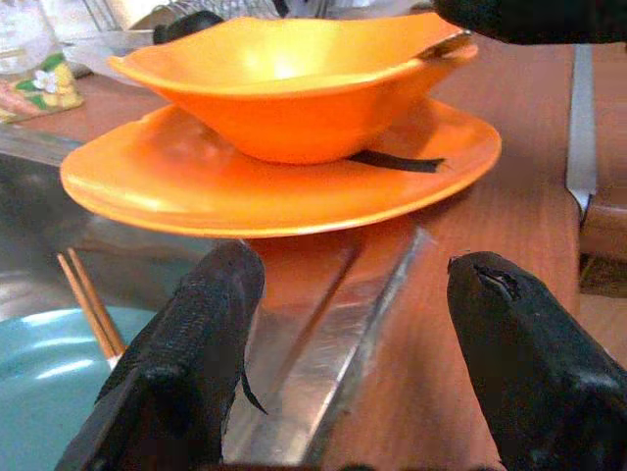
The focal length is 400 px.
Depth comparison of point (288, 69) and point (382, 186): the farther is point (288, 69).
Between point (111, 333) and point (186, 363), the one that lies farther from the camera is point (111, 333).
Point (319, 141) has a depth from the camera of 190 millimeters.
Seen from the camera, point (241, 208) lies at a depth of 190 millimeters.
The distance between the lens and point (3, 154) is 293 millimeters.
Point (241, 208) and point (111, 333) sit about 181 millimeters from each other.
